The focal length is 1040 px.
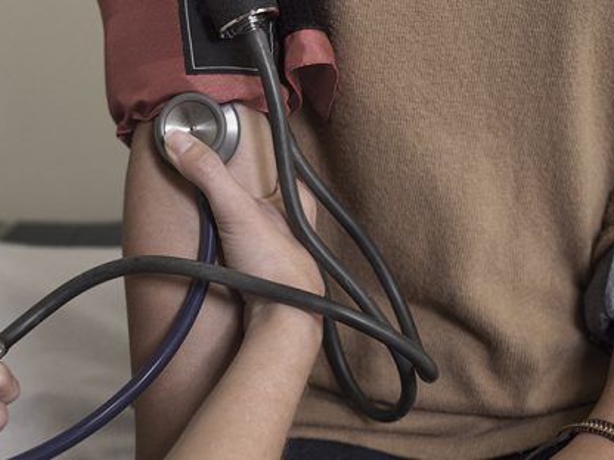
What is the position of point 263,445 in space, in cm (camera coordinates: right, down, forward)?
(-3, 13, 63)

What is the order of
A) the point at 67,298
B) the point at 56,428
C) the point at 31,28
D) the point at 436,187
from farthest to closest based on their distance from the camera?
the point at 31,28
the point at 56,428
the point at 436,187
the point at 67,298

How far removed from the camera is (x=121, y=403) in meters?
0.65

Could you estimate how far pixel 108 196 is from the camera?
5.22 ft

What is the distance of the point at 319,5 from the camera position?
2.50ft

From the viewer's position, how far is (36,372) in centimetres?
115

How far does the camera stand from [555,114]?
806 millimetres

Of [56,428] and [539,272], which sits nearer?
[539,272]

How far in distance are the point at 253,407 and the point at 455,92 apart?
31 cm

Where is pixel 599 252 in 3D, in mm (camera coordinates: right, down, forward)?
(235, 18, 861)

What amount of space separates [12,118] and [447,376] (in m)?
0.92

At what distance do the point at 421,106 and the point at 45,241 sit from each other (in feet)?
2.87

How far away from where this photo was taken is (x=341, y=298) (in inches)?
33.2

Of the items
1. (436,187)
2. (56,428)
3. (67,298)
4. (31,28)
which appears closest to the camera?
(67,298)

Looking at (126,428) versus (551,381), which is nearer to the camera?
(551,381)

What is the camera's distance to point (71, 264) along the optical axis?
1.38m

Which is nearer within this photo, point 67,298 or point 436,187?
point 67,298

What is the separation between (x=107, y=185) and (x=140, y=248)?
2.83 feet

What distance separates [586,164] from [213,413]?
1.20 feet

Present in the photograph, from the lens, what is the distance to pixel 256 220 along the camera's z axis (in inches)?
27.6

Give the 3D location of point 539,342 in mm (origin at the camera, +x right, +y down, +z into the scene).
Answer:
(186, 91, 855)

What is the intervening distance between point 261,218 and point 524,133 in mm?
239

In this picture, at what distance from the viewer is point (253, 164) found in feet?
2.45
